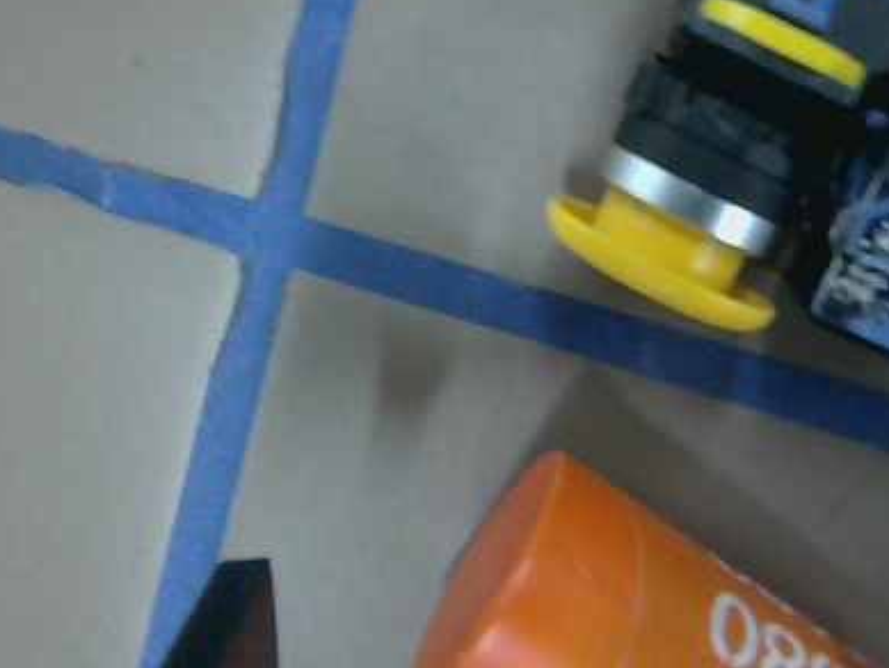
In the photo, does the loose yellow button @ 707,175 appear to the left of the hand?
nope

